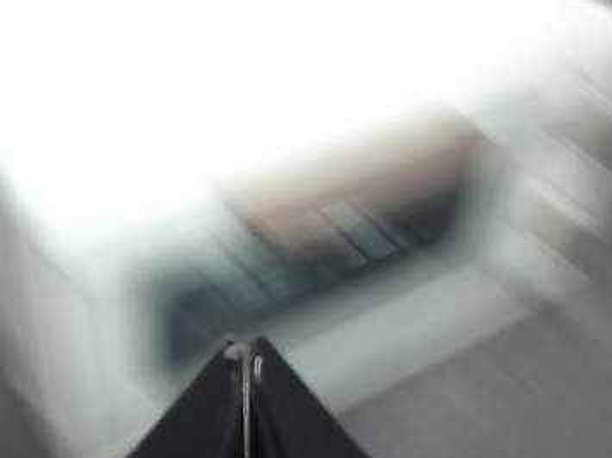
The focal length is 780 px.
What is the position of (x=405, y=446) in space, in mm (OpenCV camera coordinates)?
(57, 126, 471)

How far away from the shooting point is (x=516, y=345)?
0.543 metres

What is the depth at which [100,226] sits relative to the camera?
298mm

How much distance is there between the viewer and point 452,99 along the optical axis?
1.264ft

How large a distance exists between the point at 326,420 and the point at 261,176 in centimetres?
24.4

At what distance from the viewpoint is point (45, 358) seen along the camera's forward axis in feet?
1.088

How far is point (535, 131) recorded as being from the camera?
45.3 cm

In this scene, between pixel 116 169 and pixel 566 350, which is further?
pixel 566 350

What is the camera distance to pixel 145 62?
1.152ft

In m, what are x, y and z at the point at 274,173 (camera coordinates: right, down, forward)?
(-0.013, -0.024, 0.334)

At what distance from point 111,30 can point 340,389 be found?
260 millimetres

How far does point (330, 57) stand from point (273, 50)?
0.028 meters

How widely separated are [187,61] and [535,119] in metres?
0.203

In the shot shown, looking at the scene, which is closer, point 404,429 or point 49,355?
point 49,355

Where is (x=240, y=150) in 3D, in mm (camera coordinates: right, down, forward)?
(-27, -32, 320)

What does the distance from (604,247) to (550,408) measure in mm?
179

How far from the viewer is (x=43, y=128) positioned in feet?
1.016

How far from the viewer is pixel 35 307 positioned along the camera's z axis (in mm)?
312

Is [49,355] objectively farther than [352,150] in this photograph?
No

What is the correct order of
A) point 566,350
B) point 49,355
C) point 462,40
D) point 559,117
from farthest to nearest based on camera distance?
point 566,350 → point 559,117 → point 462,40 → point 49,355

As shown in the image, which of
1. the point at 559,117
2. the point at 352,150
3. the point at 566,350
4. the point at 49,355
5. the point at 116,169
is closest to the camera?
the point at 116,169

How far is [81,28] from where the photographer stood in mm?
366

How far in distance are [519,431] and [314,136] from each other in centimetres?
25.2
